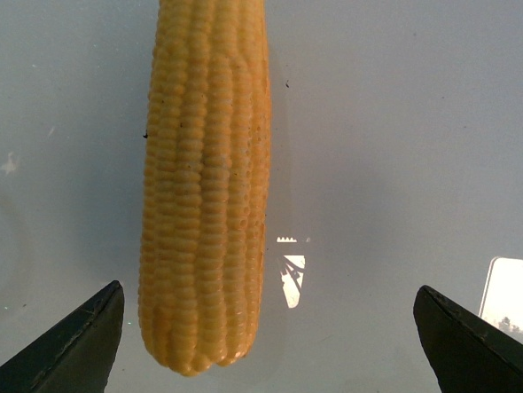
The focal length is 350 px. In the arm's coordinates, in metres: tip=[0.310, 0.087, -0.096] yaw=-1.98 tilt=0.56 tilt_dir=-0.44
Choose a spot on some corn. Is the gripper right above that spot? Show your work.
Corn: at (205, 186)
Where the gripper would land: (259, 283)
Offset right in the image ~ -0.019 m
Offset up in the image ~ 0.032 m
Image right, in the arm's axes = (cos(yaw), sin(yaw)) = (cos(-1.98), sin(-1.98)) = (-0.398, -0.917)
Image up, in the arm's axes = (-sin(yaw), cos(yaw)) = (0.917, -0.398)
Move = offset right * image right + offset up * image up = -0.019 * (-0.398, -0.917) + 0.032 * (0.917, -0.398) = (0.037, 0.005) m
Target = tip + move = (0.310, 0.087) + (0.037, 0.005) = (0.347, 0.092) m
Length of the move = sqrt(0.037**2 + 0.005**2) = 0.037 m
Lined up (within 0.02 m)? 0.037 >= 0.02, so no
